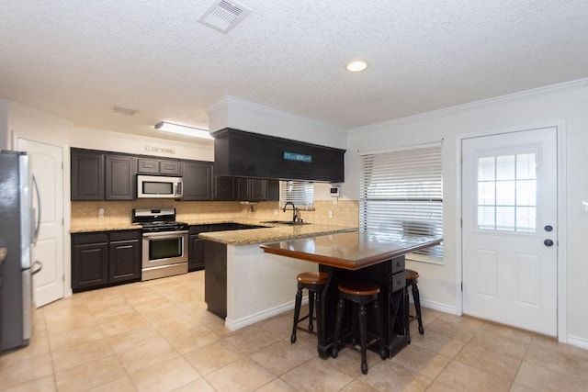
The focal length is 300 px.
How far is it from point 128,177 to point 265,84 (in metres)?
3.29

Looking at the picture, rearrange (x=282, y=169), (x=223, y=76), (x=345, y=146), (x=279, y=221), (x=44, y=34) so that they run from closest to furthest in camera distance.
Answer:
(x=44, y=34) → (x=223, y=76) → (x=282, y=169) → (x=345, y=146) → (x=279, y=221)

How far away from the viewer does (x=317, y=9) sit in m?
1.72

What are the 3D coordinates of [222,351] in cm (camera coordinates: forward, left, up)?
(265, 62, -136)

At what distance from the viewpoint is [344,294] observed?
7.91ft

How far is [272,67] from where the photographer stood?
97.2 inches

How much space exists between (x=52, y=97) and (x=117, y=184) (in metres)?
1.87

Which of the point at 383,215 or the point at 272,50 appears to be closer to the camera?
the point at 272,50

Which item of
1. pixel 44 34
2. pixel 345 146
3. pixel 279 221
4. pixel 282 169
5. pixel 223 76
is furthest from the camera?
pixel 279 221

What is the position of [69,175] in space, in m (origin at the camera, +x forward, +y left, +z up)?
(4.20, 3.11, 0.28)

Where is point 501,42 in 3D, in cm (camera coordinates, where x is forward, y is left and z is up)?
(206, -141, 104)

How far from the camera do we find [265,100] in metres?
3.27

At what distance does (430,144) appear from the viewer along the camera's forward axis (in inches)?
147

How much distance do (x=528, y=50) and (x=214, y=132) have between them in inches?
113

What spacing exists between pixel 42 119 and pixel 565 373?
19.0 ft

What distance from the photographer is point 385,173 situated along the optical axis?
420cm

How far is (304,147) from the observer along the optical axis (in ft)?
13.4

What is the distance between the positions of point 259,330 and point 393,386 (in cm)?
139

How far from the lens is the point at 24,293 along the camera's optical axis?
2.74 metres

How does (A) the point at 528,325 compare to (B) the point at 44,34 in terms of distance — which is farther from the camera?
(A) the point at 528,325

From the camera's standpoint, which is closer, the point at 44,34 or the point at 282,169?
the point at 44,34

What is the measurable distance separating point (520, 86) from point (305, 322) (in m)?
3.17

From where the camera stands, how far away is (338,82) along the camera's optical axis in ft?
9.07
